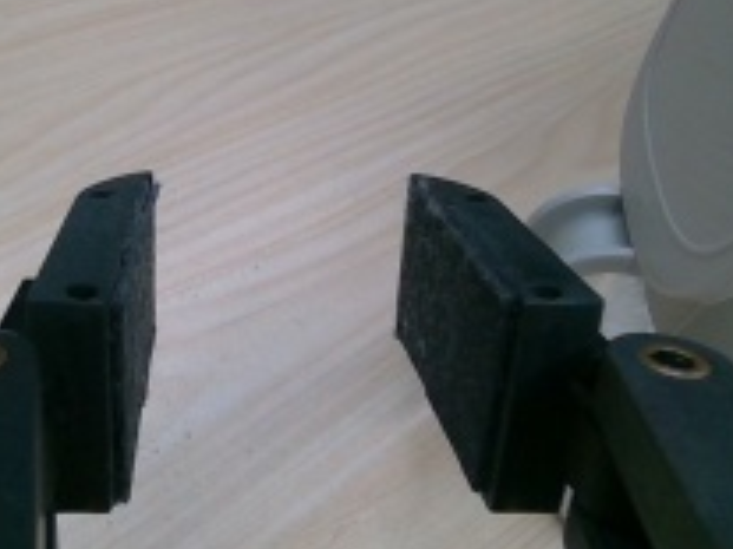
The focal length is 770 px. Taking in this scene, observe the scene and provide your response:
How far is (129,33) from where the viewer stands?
0.321m

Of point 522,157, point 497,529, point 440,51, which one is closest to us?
point 497,529

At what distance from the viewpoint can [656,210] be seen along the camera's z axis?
0.549ft

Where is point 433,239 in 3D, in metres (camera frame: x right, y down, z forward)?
(0.009, -0.005, 0.107)

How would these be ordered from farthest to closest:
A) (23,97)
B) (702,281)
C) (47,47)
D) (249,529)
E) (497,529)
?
(47,47), (23,97), (497,529), (249,529), (702,281)

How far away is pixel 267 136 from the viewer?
11.90 inches

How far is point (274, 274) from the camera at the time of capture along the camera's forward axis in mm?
259

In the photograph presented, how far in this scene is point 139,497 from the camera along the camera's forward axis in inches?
7.86

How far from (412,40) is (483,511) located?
0.757 ft

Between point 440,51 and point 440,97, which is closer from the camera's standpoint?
point 440,97

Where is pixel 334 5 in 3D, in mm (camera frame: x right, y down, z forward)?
(-16, -133, 376)

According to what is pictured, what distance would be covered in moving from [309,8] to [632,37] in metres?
0.174

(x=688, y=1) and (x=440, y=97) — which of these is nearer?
(x=688, y=1)

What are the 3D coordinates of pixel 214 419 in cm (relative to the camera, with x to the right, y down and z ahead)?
(-4.4, 4.2, 22.0)

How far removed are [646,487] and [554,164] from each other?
0.921ft

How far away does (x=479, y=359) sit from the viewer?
0.092 meters

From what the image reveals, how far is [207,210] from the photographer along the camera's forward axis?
269 millimetres

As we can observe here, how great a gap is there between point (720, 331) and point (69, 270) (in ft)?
0.485

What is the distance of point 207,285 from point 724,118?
15.6 centimetres

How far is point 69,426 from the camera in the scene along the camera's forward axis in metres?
0.080

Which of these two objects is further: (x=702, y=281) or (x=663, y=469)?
(x=702, y=281)

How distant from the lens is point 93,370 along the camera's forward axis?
0.256 ft

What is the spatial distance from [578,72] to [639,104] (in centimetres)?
21.5
